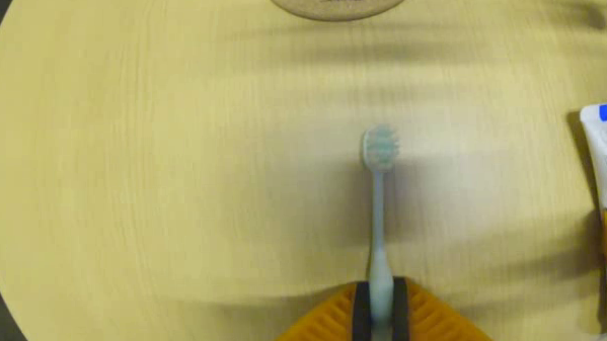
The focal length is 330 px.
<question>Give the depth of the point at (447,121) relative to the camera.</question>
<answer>It's 13.2 centimeters away.</answer>
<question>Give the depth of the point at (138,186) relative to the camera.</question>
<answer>It's 16.0 centimeters away.</answer>
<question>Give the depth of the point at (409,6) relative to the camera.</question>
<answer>It's 13.6 centimeters away.</answer>
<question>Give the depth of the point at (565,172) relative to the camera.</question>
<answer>It's 12.0 centimeters away.</answer>
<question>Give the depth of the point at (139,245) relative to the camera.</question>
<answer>It's 16.0 centimeters away.</answer>
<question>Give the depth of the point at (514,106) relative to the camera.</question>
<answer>It's 12.6 centimeters away.</answer>
